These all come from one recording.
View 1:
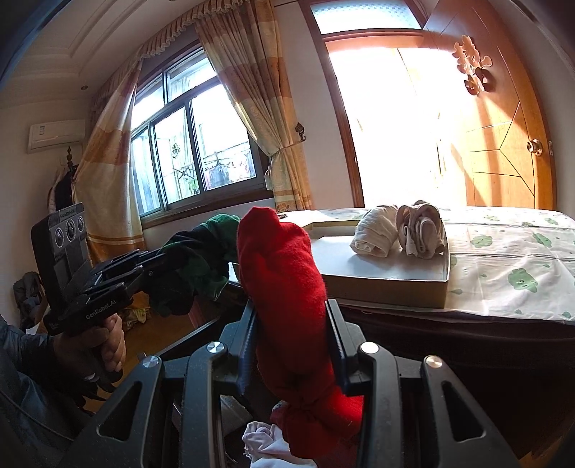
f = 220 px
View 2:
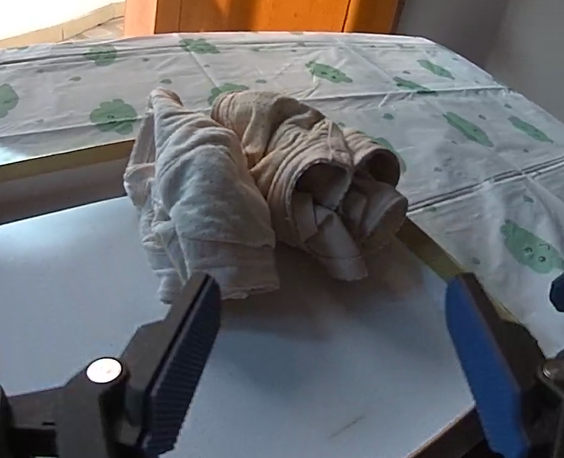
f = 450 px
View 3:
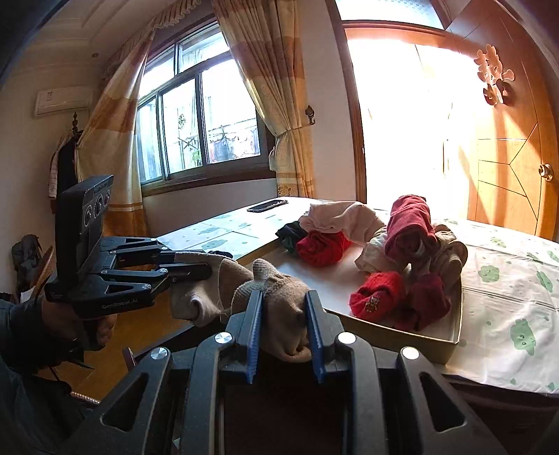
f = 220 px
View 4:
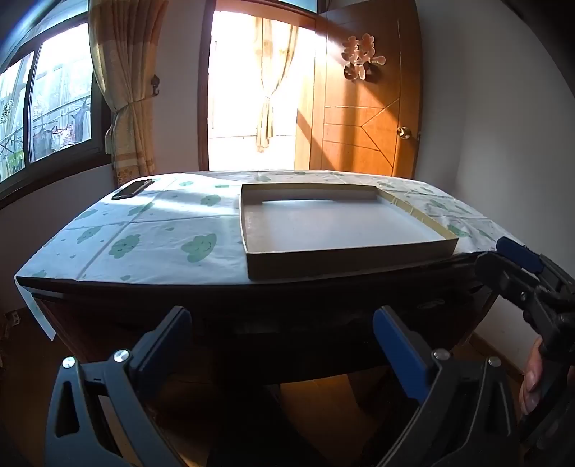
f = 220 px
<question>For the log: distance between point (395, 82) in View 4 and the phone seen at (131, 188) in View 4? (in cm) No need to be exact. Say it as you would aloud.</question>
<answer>One hundred ten centimetres.</answer>
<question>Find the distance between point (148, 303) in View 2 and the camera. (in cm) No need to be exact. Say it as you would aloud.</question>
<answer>Twenty-one centimetres.</answer>
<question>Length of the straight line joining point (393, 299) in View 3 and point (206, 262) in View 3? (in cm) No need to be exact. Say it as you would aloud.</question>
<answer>Eighteen centimetres.</answer>
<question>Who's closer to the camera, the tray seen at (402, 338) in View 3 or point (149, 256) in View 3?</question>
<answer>The tray seen at (402, 338) in View 3.</answer>
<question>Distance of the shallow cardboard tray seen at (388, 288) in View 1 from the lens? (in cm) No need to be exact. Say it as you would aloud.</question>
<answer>Eighteen centimetres.</answer>
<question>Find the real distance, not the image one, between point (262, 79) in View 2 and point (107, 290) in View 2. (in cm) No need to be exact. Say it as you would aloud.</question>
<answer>Twenty-nine centimetres.</answer>
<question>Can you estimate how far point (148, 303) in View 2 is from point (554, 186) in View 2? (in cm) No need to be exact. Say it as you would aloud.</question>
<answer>Thirty-six centimetres.</answer>
